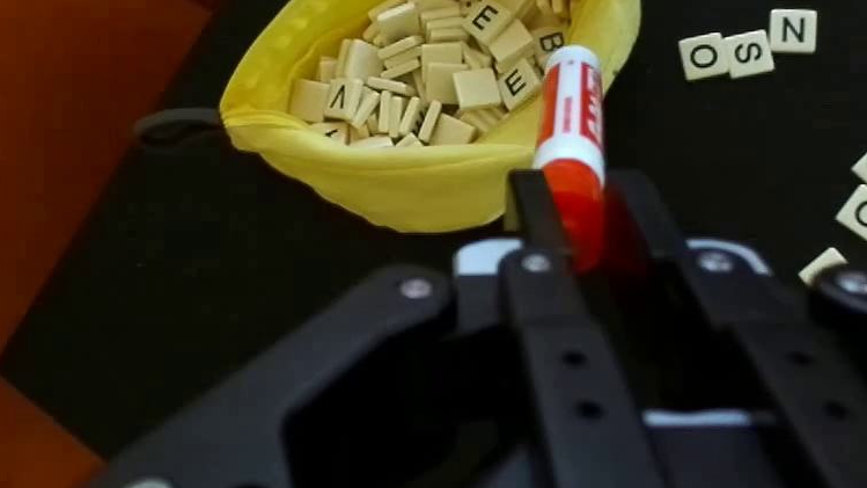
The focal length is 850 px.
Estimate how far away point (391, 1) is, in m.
0.40
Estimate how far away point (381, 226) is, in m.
0.41
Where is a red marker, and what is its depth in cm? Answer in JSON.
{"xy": [570, 138], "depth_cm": 19.0}
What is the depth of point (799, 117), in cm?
37.6
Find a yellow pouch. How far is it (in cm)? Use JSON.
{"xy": [420, 190], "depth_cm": 36.1}
